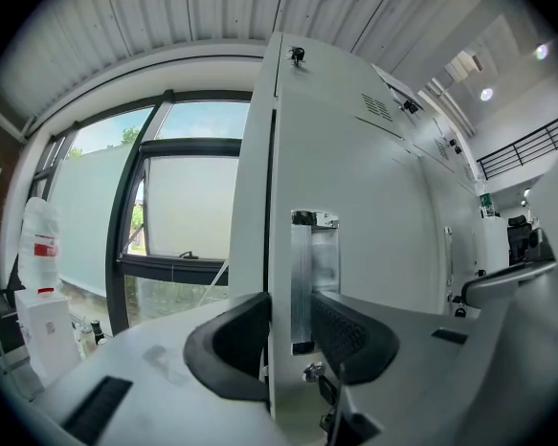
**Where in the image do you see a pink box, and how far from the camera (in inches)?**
No pink box in view

